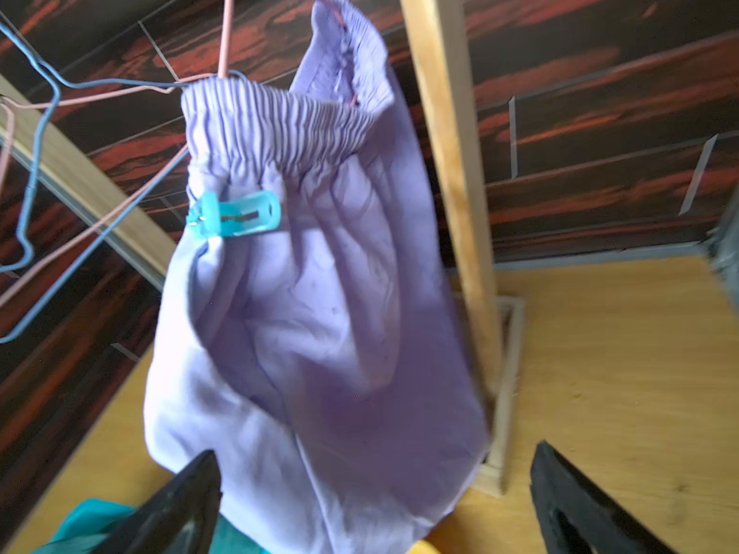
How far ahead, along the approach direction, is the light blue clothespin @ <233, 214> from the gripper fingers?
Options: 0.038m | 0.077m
0.077m
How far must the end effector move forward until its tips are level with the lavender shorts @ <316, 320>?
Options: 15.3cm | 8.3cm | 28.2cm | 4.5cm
8.3cm
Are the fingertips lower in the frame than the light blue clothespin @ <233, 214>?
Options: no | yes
yes
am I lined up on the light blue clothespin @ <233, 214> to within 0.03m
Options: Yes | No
No
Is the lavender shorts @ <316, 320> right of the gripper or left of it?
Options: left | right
left
